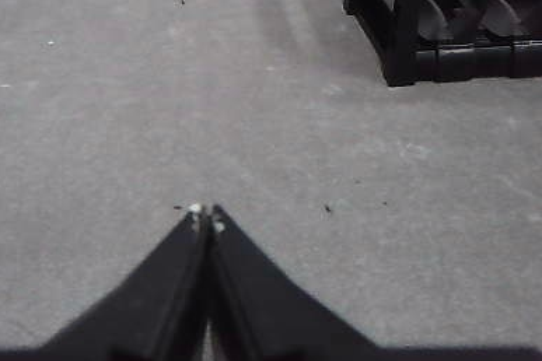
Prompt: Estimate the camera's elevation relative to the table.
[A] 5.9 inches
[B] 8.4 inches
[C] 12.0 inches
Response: [B] 8.4 inches

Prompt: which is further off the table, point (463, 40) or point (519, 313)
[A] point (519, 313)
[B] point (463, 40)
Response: [B] point (463, 40)

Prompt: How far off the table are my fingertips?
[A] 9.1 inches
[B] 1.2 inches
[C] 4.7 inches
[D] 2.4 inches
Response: [C] 4.7 inches

